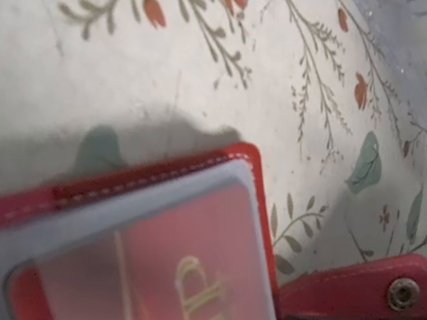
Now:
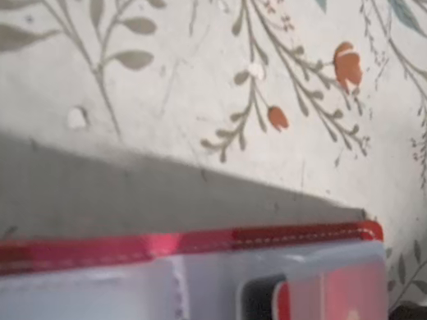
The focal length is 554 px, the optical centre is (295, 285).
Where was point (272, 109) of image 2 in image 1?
out of view
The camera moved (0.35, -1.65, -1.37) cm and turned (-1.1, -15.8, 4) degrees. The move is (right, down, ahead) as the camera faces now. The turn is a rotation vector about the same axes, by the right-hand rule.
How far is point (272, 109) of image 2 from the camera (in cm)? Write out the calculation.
Same point in image 1: out of view, so can't triangulate
Depth ≈ 12.8 cm
